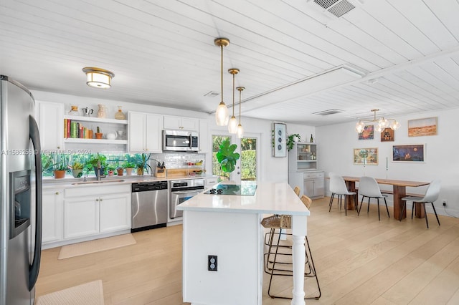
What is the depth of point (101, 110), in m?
4.062
